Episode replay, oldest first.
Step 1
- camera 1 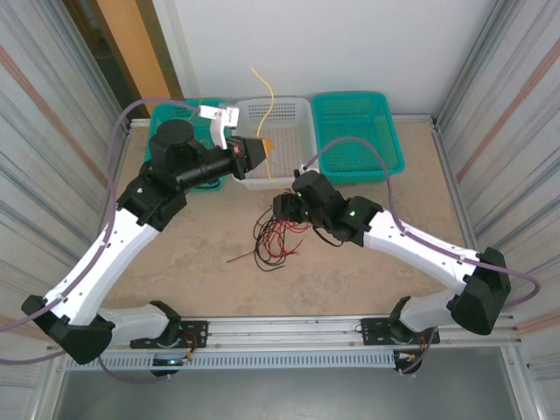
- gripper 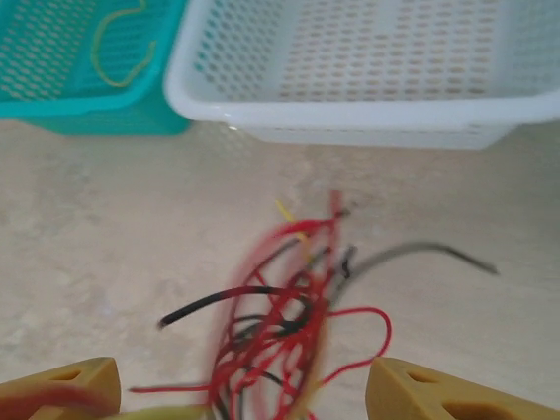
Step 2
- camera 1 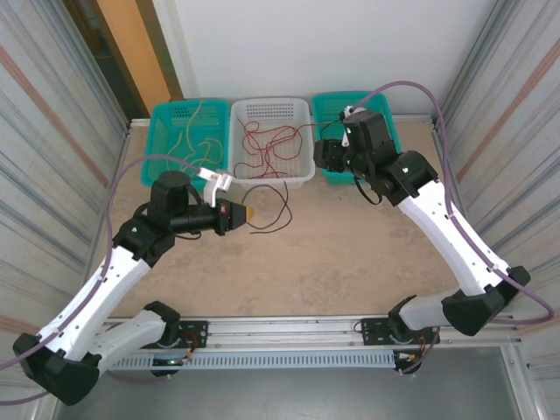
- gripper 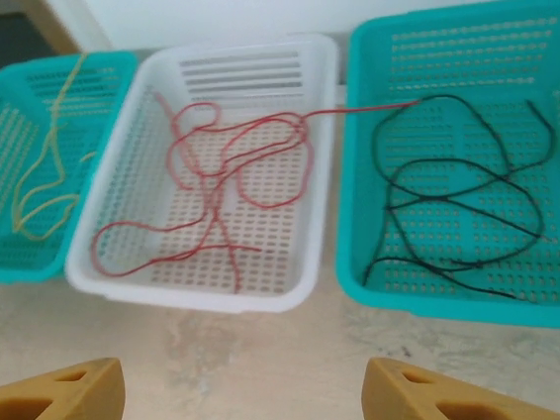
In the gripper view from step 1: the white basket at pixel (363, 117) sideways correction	2.6 inches right
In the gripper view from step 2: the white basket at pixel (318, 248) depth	13.7 inches
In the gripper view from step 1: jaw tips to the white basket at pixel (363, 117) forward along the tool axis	6.3 inches
